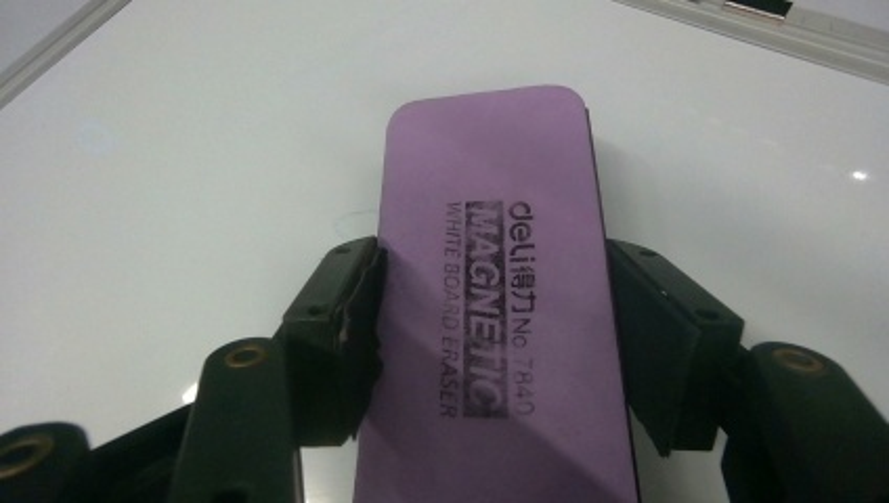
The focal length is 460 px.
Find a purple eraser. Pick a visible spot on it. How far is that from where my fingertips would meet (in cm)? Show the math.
Where the fingertips would meet: at (479, 277), depth ≈ 11.2 cm
Purple eraser: at (495, 424), depth ≈ 7.7 cm
Forward = object depth - fingertip depth = 7.7 - 11.2 = -3.5 cm
Right of the fingertips ≈ 0.0 cm
Down from the fingertips ≈ 2.3 cm
Straight-line distance = sqrt(forward^2 + right^2 + down^2) = sqrt((-3.5)^2 + 0.0^2 + 2.3^2) = 4.2 cm
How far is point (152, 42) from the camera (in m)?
0.20
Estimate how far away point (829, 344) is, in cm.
10.7
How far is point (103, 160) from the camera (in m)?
0.17
